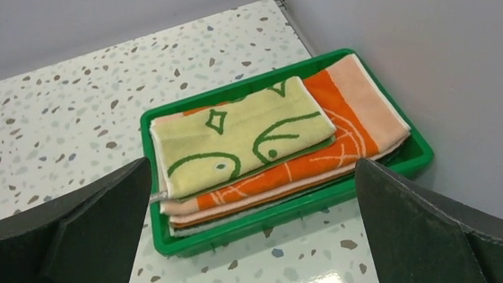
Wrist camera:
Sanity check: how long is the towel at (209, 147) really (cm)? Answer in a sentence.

From one end to the other, the towel at (209, 147) is roughly 24.5cm.

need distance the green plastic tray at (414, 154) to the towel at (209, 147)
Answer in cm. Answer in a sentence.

A string stretched from the green plastic tray at (414, 154) to the towel at (209, 147) would measure 28.1cm.

